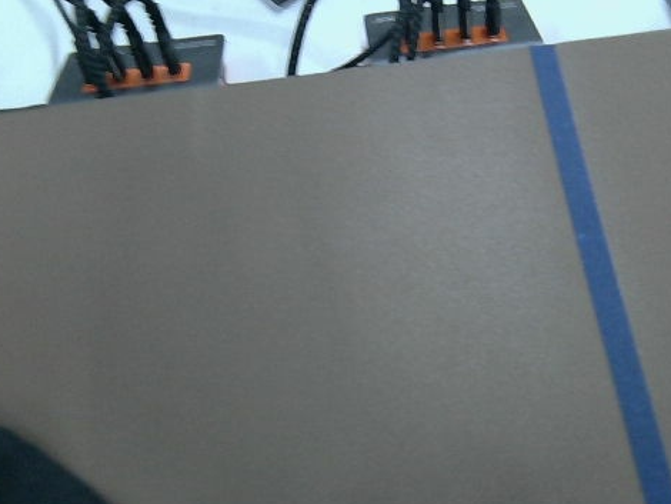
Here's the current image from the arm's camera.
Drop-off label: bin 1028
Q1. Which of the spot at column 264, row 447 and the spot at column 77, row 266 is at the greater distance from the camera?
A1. the spot at column 77, row 266

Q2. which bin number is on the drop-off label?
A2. Bin 1028

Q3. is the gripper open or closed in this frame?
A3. Can't tell from this view

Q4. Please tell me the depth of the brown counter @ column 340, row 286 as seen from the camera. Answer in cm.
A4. ~23.0cm

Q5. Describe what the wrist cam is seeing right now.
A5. A mostly bare, flat grey-brown surface fills the view, with a blue strip running down the right side. Along the top edge, against a white background, there are dark cables and two dark pieces with orange parts. A dark, blurry shape pokes into the bottom left corner.

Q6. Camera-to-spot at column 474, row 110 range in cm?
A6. ~25.7cm

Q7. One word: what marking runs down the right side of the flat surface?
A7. Stripe

